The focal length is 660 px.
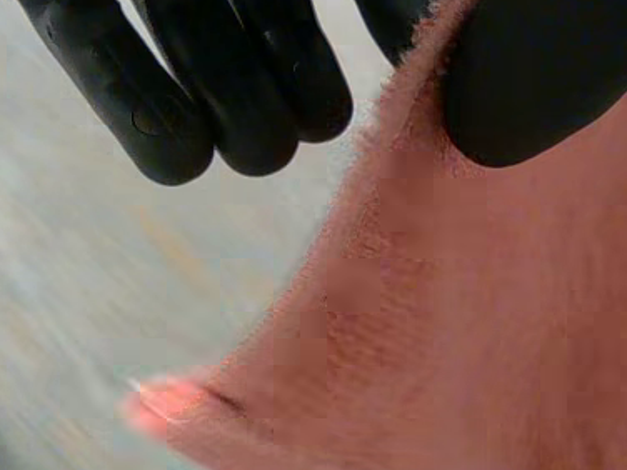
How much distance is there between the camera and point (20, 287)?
0.576m

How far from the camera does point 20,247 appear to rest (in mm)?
578

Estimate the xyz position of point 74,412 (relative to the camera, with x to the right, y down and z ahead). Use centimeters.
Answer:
(-19.5, 14.4, 55.0)

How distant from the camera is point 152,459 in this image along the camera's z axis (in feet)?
1.740

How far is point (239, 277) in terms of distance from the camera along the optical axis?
0.529 metres

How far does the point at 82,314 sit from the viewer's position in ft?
1.828

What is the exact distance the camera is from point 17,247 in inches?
22.78

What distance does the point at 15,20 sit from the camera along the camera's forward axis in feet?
1.916

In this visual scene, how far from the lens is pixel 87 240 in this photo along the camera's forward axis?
562mm

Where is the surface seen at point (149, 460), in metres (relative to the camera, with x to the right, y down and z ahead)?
(-0.129, 0.177, 0.531)

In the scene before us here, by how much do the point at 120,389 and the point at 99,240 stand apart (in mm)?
124
